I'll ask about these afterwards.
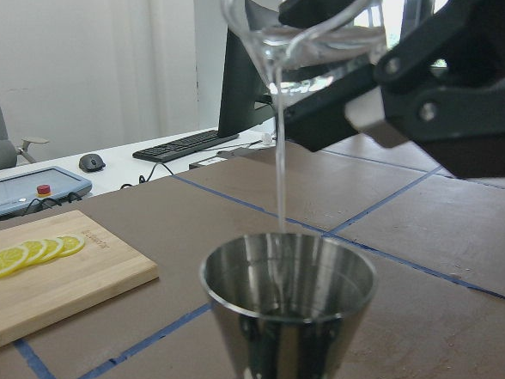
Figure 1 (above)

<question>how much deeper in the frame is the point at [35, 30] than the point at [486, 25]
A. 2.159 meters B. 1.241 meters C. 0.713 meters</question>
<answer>A</answer>
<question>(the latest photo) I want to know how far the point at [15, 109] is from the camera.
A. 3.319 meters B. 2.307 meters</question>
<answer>B</answer>
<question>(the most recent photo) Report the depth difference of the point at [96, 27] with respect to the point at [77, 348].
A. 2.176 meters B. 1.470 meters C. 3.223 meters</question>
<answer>A</answer>
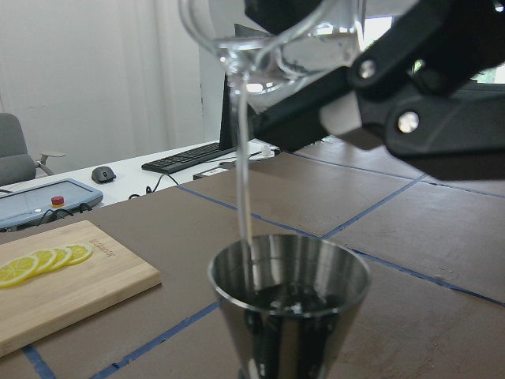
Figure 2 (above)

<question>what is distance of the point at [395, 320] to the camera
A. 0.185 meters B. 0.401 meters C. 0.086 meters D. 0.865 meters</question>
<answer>B</answer>
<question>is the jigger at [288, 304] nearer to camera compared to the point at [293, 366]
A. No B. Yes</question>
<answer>A</answer>
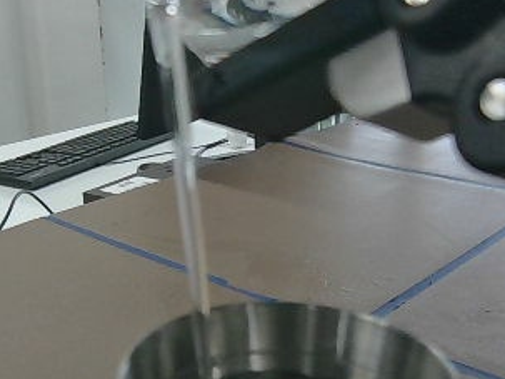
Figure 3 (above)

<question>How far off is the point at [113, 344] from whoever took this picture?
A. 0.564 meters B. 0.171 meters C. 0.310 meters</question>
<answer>A</answer>
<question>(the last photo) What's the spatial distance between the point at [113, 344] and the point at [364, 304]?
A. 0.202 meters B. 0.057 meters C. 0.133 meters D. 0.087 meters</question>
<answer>A</answer>
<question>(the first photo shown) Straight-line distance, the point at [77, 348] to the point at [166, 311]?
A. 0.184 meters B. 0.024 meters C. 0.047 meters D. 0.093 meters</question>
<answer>D</answer>
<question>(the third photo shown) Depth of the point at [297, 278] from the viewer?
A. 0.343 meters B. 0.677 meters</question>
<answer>B</answer>
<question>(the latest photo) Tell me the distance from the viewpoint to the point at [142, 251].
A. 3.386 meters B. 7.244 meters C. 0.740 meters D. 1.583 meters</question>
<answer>C</answer>
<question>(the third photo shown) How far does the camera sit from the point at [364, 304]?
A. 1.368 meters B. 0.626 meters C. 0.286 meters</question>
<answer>B</answer>
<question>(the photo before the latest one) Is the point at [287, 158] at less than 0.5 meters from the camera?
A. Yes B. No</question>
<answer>B</answer>
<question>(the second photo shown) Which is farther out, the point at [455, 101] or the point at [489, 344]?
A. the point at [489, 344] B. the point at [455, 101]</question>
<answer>A</answer>
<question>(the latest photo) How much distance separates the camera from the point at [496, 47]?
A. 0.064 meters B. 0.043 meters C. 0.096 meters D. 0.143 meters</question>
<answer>C</answer>
